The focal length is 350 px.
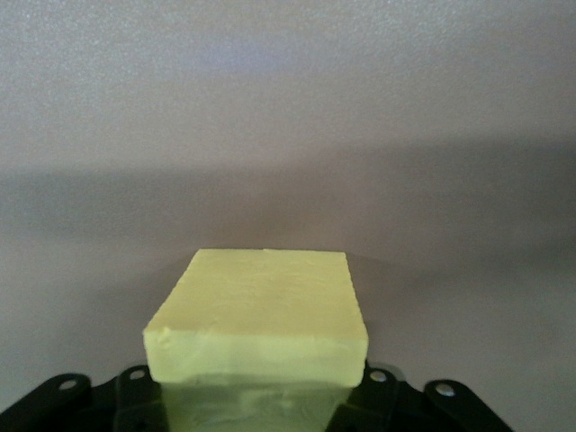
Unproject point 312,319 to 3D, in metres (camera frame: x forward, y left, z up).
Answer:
(0.106, -0.007, -0.030)

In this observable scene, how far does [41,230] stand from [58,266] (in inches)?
0.69

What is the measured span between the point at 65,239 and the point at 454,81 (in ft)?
0.56

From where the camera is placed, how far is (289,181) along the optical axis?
0.457ft

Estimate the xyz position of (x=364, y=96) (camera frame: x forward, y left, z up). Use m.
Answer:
(0.129, -0.027, 0.046)

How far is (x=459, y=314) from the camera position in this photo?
158 mm

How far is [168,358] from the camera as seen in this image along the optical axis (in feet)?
0.33

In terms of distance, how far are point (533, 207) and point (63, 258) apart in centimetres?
20.0

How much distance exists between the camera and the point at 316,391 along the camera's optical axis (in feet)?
0.34

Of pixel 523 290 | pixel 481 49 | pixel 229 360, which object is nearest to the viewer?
pixel 229 360

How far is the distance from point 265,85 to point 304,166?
0.108ft

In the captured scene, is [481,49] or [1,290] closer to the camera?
[481,49]

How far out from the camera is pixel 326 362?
101 mm

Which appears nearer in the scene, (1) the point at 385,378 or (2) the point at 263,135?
(1) the point at 385,378

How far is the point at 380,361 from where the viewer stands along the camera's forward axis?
0.547ft

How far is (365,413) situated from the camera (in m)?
0.09

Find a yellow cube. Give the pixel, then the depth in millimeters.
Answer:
(259, 324), 103 millimeters

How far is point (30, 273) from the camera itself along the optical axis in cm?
15.5
